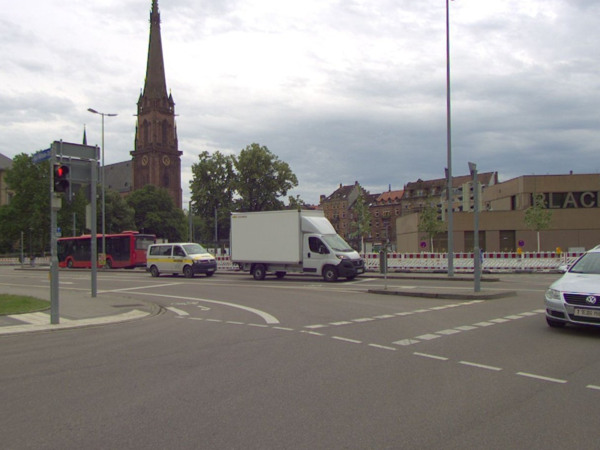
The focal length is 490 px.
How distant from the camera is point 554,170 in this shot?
153ft

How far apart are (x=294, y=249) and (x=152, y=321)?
1302 cm

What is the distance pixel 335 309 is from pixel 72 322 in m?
6.09

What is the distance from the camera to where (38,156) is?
9.74 metres

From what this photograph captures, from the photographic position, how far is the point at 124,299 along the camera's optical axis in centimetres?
1528

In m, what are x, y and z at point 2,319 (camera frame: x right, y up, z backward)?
(-6.39, -1.95, -9.76)

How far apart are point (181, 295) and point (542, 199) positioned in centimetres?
3858

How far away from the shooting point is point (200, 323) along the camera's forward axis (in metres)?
9.55

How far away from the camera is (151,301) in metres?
16.0

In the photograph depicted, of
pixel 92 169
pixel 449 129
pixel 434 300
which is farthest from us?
pixel 449 129

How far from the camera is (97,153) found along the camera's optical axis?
55.3ft

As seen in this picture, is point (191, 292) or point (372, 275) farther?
point (372, 275)

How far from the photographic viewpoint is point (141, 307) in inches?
521

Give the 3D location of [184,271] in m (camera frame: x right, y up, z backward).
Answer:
(-6.55, -2.51, -27.11)

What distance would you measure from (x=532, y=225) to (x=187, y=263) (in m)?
32.8

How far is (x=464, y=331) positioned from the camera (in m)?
8.92

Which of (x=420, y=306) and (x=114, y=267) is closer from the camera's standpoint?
(x=420, y=306)

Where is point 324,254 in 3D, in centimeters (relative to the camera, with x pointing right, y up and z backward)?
(104, -127, -2205)

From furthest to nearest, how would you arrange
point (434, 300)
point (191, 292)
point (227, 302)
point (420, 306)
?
point (191, 292) > point (227, 302) > point (434, 300) > point (420, 306)

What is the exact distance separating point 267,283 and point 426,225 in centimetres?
2105

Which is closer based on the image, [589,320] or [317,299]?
[589,320]

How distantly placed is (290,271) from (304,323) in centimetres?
1393

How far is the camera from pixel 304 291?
59.6 ft
